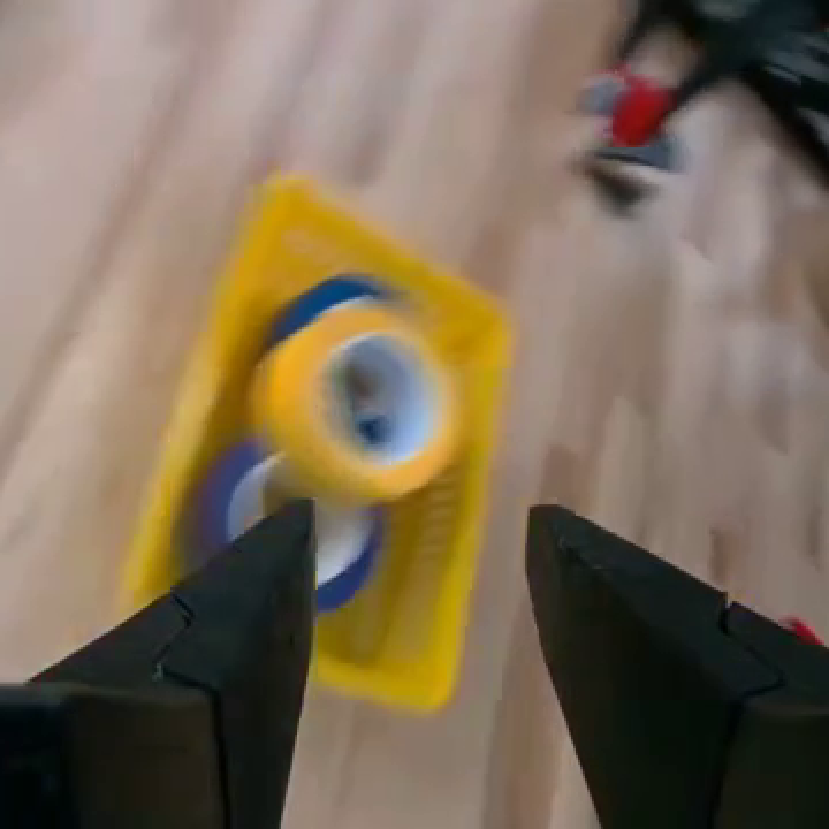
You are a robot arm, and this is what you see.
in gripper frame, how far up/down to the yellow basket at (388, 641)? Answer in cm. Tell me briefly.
It's 11 cm down in the gripper's frame.
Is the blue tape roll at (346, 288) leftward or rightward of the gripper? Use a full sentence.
The lateral correction needed for the blue tape roll at (346, 288) is to the left.
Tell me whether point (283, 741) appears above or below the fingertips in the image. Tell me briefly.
Point (283, 741) appears below the fingertips in the image.
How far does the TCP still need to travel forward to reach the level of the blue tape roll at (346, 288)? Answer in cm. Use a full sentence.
Ignoring sideways offset, the blue tape roll at (346, 288) is ahead of the fingertips along the gripper's pointing direction by 17 cm.
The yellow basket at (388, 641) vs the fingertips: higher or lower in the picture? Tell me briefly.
In the picture, the yellow basket at (388, 641) appears lower than the fingertips.
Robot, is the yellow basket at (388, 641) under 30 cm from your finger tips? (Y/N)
Y.
